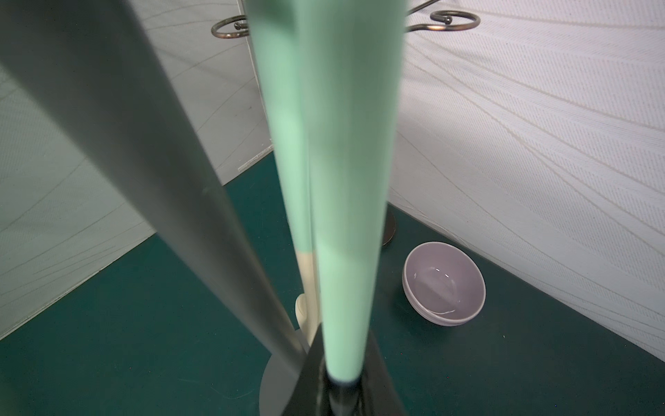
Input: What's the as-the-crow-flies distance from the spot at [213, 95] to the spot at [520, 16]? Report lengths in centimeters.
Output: 50.9 cm
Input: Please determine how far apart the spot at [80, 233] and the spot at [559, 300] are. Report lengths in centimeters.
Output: 83.8 cm
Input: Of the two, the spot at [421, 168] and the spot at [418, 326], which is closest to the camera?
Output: The spot at [418, 326]
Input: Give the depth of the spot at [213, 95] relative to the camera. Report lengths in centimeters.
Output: 47.9 cm
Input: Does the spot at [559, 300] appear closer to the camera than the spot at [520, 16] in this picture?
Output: No
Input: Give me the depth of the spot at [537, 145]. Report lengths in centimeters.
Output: 30.7 cm
